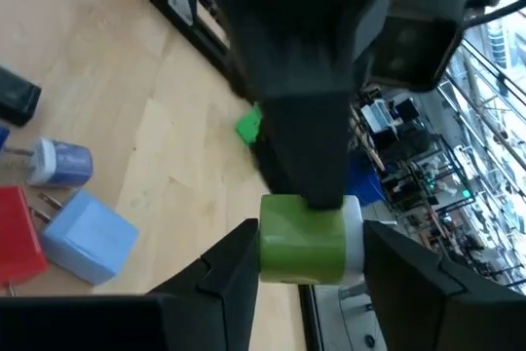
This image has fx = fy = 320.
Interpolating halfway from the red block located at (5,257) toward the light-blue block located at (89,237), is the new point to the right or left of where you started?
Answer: Right
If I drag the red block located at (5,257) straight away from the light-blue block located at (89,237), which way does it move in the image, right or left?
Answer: Left
